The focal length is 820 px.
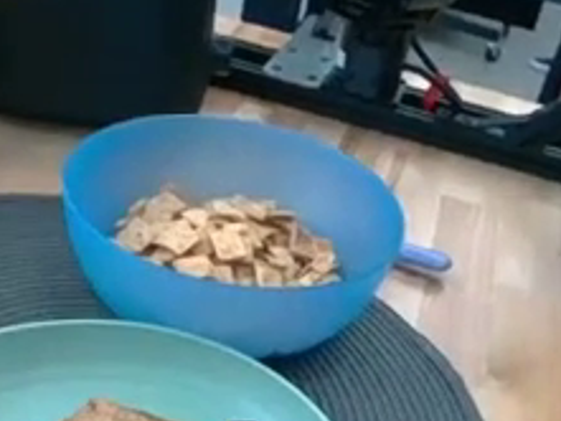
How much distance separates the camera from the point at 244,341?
374 mm

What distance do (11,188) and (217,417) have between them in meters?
0.239

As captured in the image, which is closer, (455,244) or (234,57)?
(455,244)

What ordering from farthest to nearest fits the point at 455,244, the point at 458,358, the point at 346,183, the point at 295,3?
the point at 295,3, the point at 455,244, the point at 346,183, the point at 458,358

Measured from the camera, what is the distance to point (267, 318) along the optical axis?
36.5 centimetres

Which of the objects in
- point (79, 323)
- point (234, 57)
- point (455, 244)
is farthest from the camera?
point (234, 57)

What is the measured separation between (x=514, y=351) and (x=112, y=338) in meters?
0.230

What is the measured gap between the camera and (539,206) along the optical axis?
63.4cm

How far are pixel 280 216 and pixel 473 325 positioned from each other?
0.130m

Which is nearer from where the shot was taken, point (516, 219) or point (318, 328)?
point (318, 328)

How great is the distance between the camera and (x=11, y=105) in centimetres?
59.3

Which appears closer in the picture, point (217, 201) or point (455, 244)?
point (217, 201)

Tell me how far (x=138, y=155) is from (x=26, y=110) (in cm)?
15.9

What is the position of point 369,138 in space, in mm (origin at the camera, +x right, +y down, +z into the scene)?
(75, -58, 688)

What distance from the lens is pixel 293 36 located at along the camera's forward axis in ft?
2.574

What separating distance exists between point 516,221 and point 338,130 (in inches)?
6.68

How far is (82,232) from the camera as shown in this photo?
1.242 ft

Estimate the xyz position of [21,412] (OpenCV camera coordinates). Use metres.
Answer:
(-0.106, 0.084, 0.340)

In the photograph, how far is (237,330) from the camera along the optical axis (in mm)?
370

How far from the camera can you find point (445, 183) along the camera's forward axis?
636mm

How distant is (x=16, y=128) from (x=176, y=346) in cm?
28.7

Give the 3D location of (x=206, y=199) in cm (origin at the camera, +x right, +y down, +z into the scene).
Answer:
(-4.2, -0.5, 49.9)

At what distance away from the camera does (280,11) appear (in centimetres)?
115.8
